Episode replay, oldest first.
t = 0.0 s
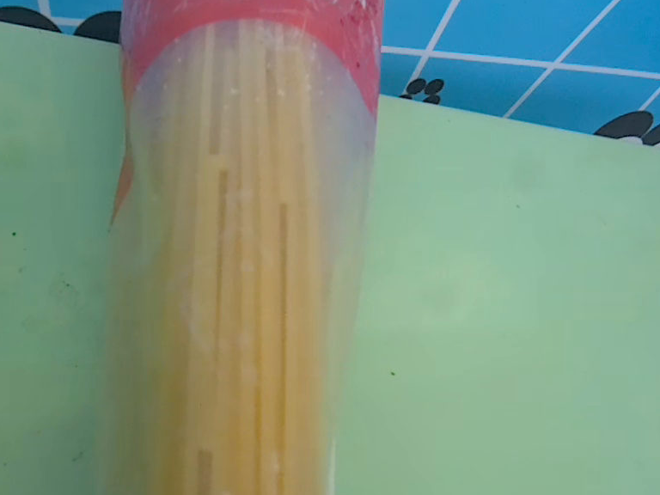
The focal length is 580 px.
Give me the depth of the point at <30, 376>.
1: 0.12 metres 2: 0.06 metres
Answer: 1
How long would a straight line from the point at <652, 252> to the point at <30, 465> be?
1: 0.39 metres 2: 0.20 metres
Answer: 2
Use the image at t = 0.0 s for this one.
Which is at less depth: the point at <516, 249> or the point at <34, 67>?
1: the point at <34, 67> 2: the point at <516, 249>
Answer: 1
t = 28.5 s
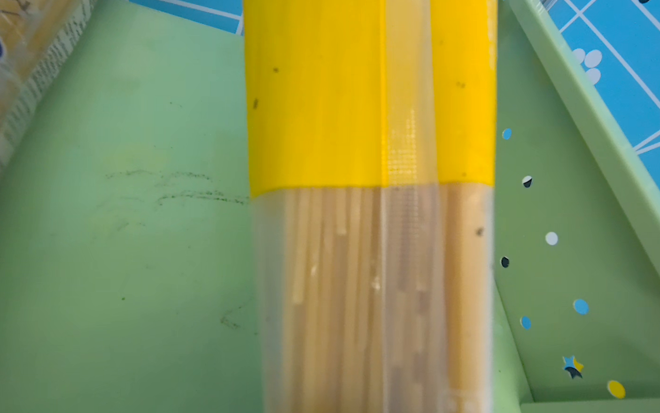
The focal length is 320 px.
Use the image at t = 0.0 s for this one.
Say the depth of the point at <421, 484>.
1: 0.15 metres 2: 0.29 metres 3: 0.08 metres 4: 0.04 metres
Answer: 1
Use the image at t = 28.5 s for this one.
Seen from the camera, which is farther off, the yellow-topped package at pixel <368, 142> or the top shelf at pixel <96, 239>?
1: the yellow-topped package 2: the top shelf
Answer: 2
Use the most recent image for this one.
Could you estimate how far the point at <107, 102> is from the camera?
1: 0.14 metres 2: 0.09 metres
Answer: 1
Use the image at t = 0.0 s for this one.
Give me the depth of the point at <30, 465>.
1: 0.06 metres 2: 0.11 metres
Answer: 2
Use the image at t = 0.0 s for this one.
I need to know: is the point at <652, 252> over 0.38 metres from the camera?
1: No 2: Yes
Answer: 1
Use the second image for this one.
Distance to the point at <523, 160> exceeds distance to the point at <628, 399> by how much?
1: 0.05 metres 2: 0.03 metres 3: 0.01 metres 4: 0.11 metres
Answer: 1
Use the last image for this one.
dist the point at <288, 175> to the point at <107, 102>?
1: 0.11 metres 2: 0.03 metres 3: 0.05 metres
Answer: 1
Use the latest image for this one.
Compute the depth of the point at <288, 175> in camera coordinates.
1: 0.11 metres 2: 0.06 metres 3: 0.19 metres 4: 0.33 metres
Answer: 2
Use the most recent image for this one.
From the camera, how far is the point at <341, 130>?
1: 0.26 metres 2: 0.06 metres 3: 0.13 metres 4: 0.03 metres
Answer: 2
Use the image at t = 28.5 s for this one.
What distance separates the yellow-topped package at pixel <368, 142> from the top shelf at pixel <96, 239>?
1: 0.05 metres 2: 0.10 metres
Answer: 2
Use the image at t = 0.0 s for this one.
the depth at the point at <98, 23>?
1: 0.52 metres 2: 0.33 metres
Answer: 2
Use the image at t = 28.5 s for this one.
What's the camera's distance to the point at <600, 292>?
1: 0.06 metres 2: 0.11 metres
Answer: 2
